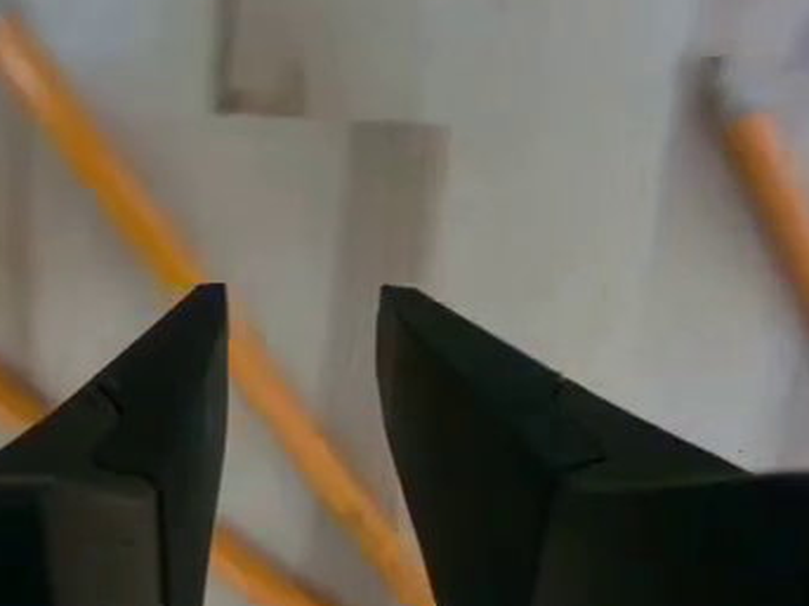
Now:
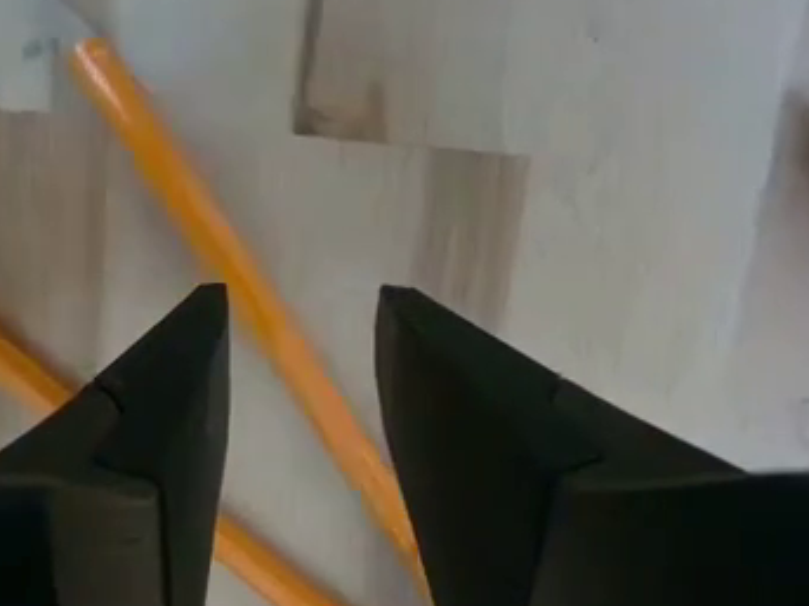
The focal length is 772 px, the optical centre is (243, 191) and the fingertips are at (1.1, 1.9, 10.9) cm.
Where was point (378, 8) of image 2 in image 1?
out of view
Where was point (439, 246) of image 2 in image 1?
[362, 217]
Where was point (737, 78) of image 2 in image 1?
[635, 44]
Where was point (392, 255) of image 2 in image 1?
[318, 230]
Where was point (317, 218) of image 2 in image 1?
[242, 197]
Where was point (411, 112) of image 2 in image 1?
[330, 88]
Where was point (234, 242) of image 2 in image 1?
[163, 225]
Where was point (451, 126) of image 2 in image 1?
[369, 100]
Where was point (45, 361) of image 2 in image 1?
out of view
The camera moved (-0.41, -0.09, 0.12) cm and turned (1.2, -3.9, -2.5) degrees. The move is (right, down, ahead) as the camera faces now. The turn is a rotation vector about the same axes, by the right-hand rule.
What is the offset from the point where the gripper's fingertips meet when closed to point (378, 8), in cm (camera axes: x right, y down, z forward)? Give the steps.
Match in image 1: out of view, so can't triangulate
Depth by eye ≈ 13.5 cm
Right of the camera = (x - centre x) × depth / focal length = (378 - 243) × 13.5 / 772 = 2.4 cm
Down from the camera = (y - centre y) × depth / focal length = (8 - 191) × 13.5 / 772 = -3.2 cm
From the fingertips = (right, down, depth) - fingertips = (2.4, -3.2, 13.5) - (1.1, 1.9, 10.9) = (1.3, -5.1, 2.6) cm
Between the fingers? no
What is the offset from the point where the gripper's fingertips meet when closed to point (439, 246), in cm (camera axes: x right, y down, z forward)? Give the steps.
Match in image 1: (362, 217)
Lens distortion: small
With the camera's turn undone = (362, 217) rotated by (-1.2, 3.9, 2.5) degrees = (415, 240)
Disparity in x = 415 - 439 = -24 px
Pixels from centre = 415 - 243 = 172 px
Depth = (focal length × move right - pixels from centre × move ahead) / disparity = (772 × (-0.41) - 172 × 0.12) / (-24) = (-316.52 - 20.64) / (-24) = -337.16 / (-24) = 14.0 cm
Right of the camera = (x - centre x) × depth / focal length = (439 - 243) × 14.0 / 772 = 3.6 cm
Down from the camera = (y - centre y) × depth / focal length = (246 - 191) × 14.0 / 772 = 1.0 cm
From the fingertips = (right, down, depth) - fingertips = (3.6, 1.0, 14.0) - (1.1, 1.9, 10.9) = (2.5, -0.9, 3.1) cm
Between the fingers? no
